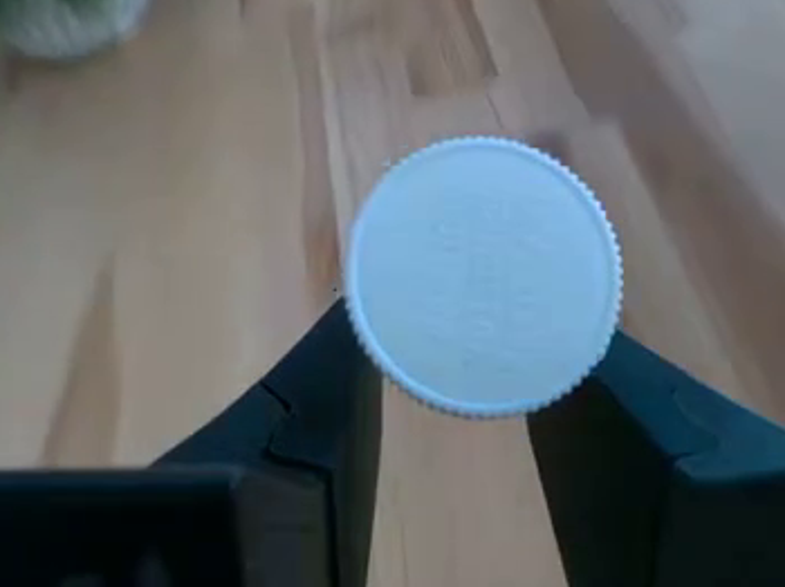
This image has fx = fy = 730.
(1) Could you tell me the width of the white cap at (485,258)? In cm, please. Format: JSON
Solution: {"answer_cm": 2.5}
